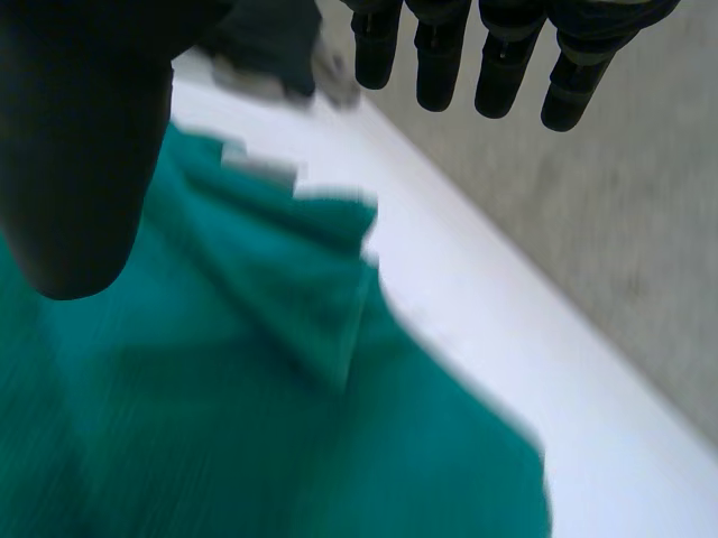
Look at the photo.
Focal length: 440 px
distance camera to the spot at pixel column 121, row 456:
6 inches
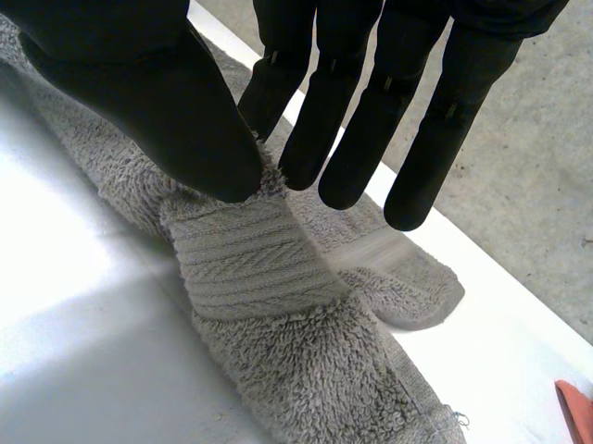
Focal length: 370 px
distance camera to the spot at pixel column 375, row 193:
19 inches
